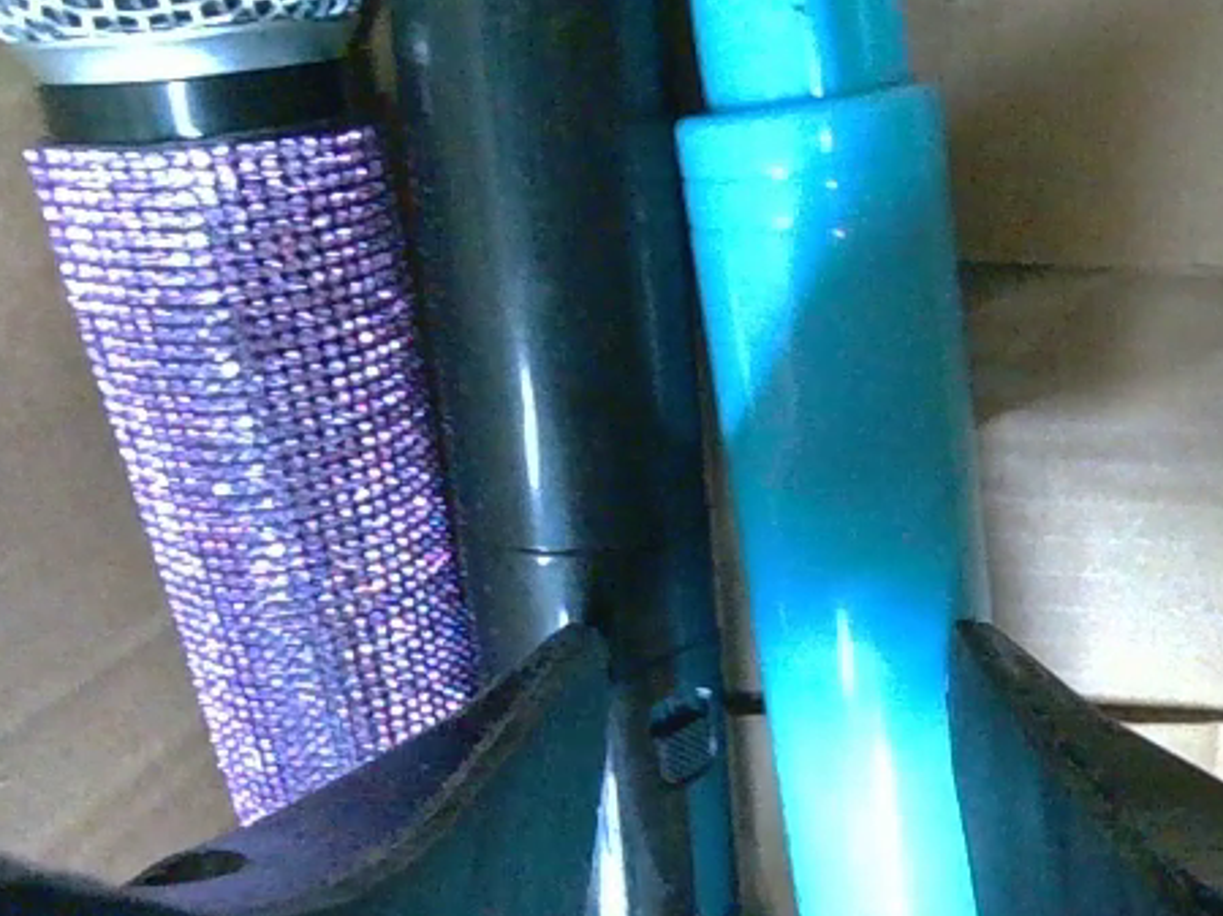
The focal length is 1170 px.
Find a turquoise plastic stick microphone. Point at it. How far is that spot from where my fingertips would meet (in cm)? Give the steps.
Where the fingertips would meet: pixel (777, 650), depth: about 14.9 cm
Turquoise plastic stick microphone: pixel (816, 159), depth: about 13.2 cm
Forward = object depth - fingertip depth = 13.2 - 14.9 = -1.7 cm
Right of the fingertips: about 0.4 cm
Down from the fingertips: about -5.7 cm
Distance = sqrt(forward^2 + right^2 + down^2) = sqrt((-1.7)^2 + 0.4^2 + (-5.7)^2) = 6.0 cm
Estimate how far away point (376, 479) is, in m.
0.16
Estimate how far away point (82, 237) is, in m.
0.14
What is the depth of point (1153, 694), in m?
0.18
